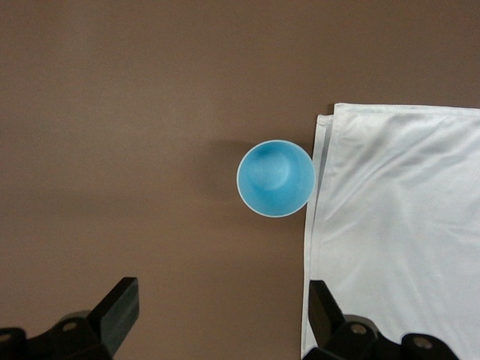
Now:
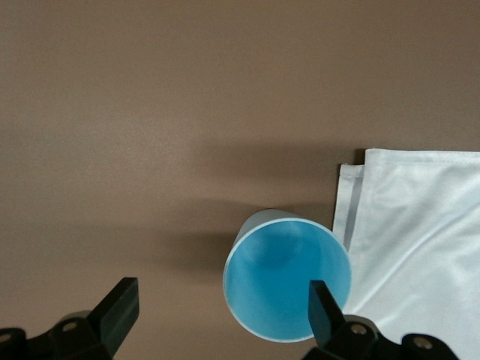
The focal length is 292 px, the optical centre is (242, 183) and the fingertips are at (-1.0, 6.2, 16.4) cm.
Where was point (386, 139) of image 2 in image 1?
[349, 96]
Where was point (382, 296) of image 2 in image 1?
[346, 208]
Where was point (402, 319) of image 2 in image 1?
[360, 225]
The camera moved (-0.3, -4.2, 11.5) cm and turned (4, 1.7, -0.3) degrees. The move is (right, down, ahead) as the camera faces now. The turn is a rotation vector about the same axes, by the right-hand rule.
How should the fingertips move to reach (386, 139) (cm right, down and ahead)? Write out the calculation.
In image 1: (349, 96)
Lens distortion: small
Without the rotation = (349, 96) rotated by (-4, -1.7, 0.3) degrees = (338, 119)
Disparity in x = 338 − 386 = -48 px
Pixels from centre = 338 − 242 = 96 px
Depth = (focal length × move right − pixels from centre × move ahead) / disparity = (292 × (-0.3) − 96 × 11.5) / (-48) = (-87.6 − 1104) / (-48) = -1191.6 / (-48) = 24.8 cm
Right of the camera ≈ 12.4 cm
Down from the camera ≈ -3.7 cm
Offset = (right, down, depth) − fingertips = (12.4, -3.7, 24.8) − (-1.0, 6.2, 16.4) = (13.4, -9.9, 8.4) cm
Is that point where the fingertips would close? no
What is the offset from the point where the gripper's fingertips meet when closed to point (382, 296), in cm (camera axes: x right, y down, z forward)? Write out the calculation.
In image 1: (346, 208)
Lens distortion: small
Without the rotation = (346, 208) rotated by (-4, -1.7, 0.3) degrees = (337, 229)
Disparity in y = 229 − 296 = -67 px
Pixels from centre = 229 − 183 = 46 px
Depth = (focal length × move down − pixels from centre × move ahead) / disparity = (292 × (-4.2) − 46 × 11.5) / (-67) = (-1226.4 − 529) / (-67) = -1755.4 / (-67) = 26.2 cm
Right of the camera ≈ 12.8 cm
Down from the camera ≈ 10.3 cm
Offset = (right, down, depth) − fingertips = (12.8, 10.3, 26.2) − (-1.0, 6.2, 16.4) = (13.8, 4.1, 9.8) cm
Is that point where the fingertips would close? no
